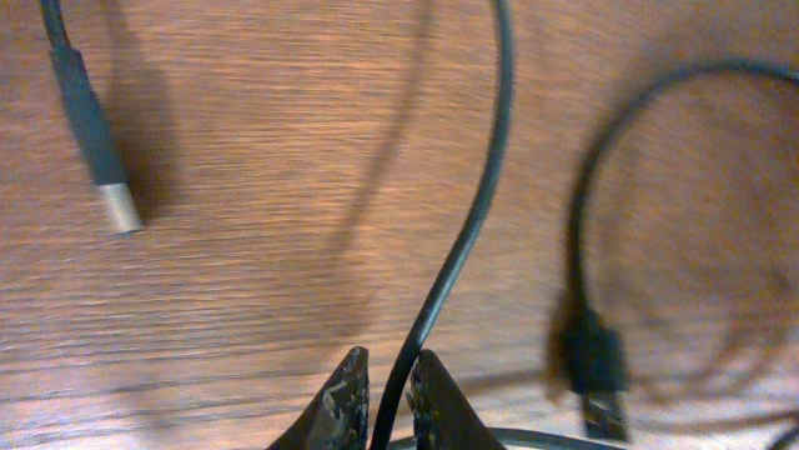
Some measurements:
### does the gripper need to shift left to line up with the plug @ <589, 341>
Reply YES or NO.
NO

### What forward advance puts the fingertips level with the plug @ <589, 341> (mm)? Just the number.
25

